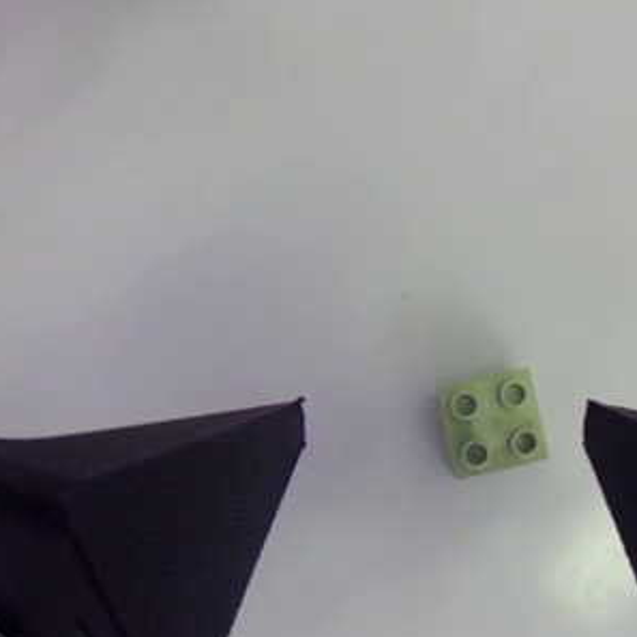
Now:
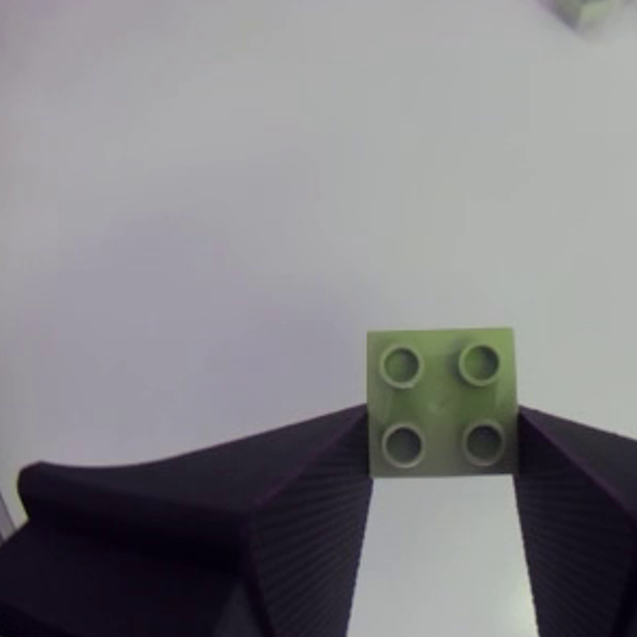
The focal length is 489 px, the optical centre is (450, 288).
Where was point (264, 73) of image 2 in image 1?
[159, 31]
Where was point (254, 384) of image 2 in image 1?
[151, 315]
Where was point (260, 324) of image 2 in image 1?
[155, 253]
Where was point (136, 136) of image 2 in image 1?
[47, 116]
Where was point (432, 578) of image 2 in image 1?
[359, 509]
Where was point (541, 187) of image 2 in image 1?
[434, 65]
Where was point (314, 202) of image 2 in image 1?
[203, 127]
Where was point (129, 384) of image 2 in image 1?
[44, 345]
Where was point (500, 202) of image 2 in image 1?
[391, 86]
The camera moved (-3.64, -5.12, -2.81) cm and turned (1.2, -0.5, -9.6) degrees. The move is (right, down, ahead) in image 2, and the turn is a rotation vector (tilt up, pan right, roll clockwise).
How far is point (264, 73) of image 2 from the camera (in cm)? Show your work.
Match in image 1: (159, 31)
Lens distortion: too large to triangulate
Estimated depth ≈ 27.2 cm
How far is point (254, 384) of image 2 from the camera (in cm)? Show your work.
Match in image 1: (151, 315)
Lens distortion: too large to triangulate
Estimated depth ≈ 21.2 cm
